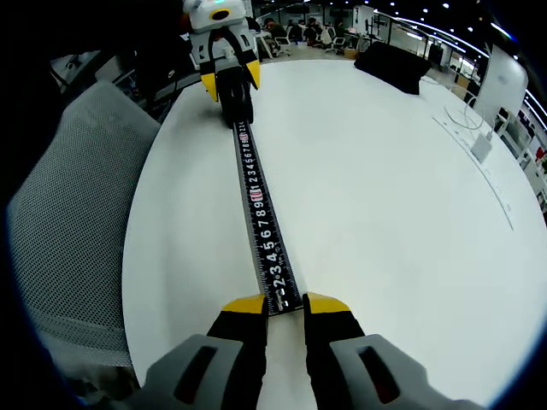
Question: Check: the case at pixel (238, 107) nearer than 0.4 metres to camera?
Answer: Yes

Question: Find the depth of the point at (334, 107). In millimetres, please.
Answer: About 259 millimetres

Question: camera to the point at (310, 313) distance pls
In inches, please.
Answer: About 3.1 inches

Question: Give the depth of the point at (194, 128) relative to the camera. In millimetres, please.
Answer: About 265 millimetres

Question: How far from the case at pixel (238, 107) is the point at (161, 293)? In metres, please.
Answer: About 0.243 metres

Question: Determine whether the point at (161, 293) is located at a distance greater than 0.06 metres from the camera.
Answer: Yes

